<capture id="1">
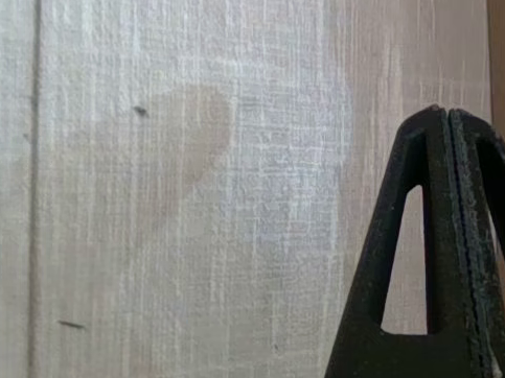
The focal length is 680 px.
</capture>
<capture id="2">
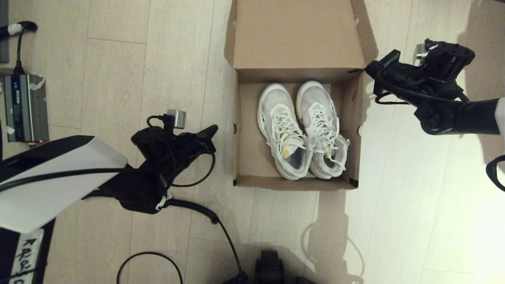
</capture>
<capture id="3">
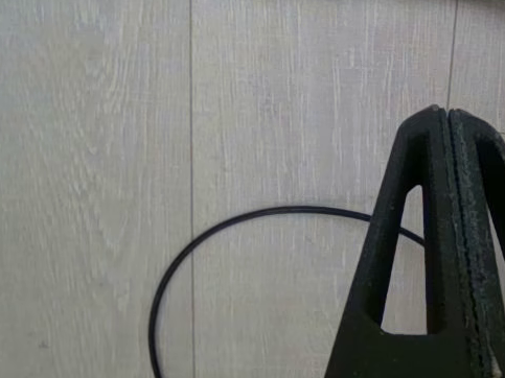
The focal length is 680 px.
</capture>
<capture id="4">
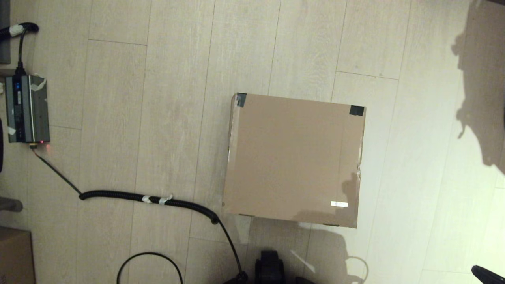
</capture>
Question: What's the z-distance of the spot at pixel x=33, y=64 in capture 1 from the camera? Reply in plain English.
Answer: It's 0.149 m away.

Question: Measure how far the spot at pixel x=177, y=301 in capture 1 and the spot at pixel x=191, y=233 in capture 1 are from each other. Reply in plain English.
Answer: About 0.016 m.

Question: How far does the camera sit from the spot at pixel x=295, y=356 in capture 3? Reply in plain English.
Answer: I'd say 0.619 m.

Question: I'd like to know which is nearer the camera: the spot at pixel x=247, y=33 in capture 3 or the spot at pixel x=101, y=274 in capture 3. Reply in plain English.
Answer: The closer one is the spot at pixel x=247, y=33 in capture 3.

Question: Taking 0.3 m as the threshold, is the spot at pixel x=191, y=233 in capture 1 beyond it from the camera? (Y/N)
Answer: N.

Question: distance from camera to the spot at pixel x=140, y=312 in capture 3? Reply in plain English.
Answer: Approximately 0.633 m.

